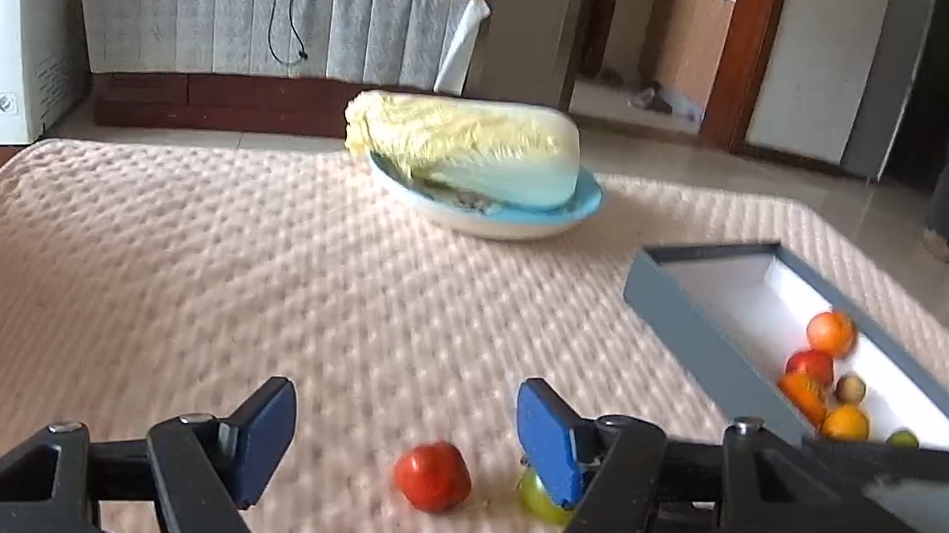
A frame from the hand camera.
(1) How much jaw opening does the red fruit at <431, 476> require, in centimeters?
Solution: 3.0
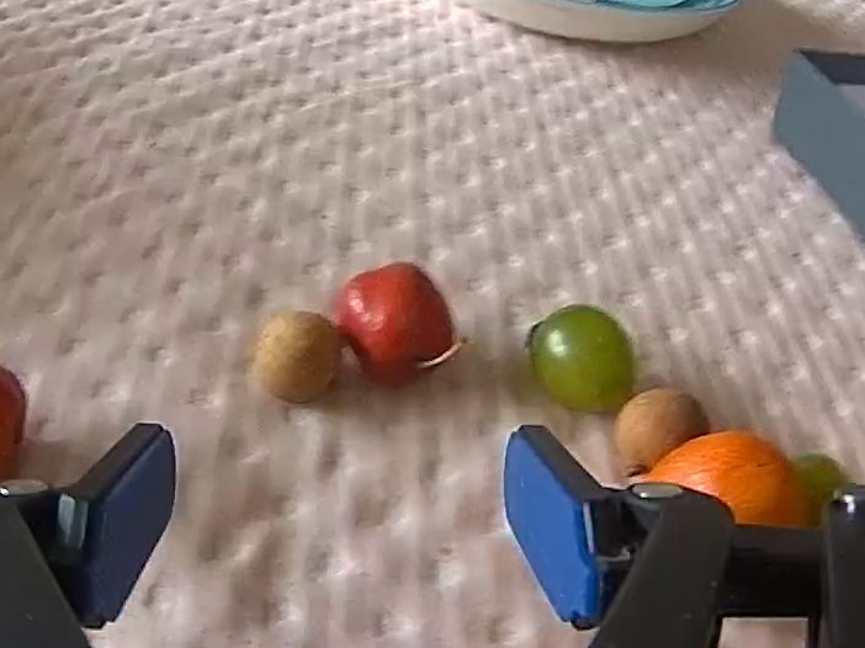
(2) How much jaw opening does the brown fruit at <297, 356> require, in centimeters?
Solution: 2.3
